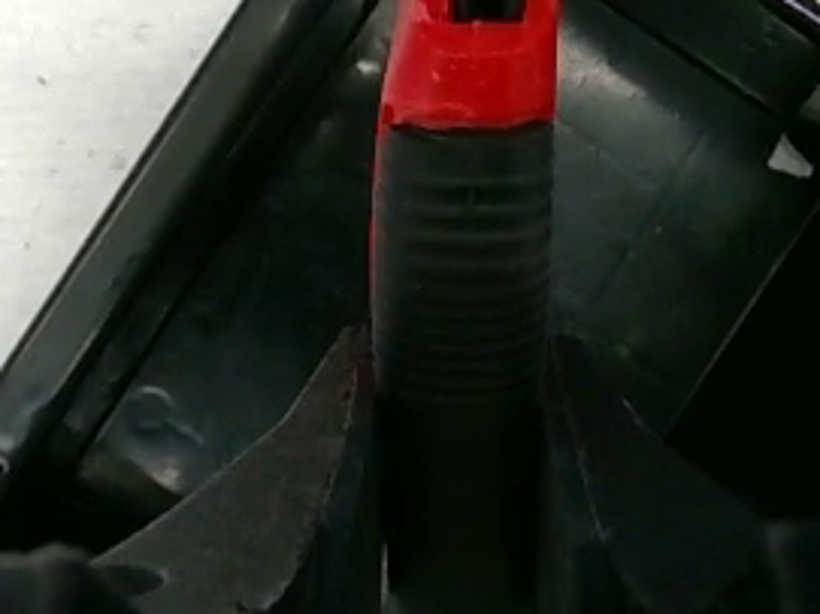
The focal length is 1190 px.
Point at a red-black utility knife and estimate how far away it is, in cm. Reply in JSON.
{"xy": [461, 231], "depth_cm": 11.2}
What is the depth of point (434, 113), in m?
0.108
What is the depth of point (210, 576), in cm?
7.6
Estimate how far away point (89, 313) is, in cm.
16.3
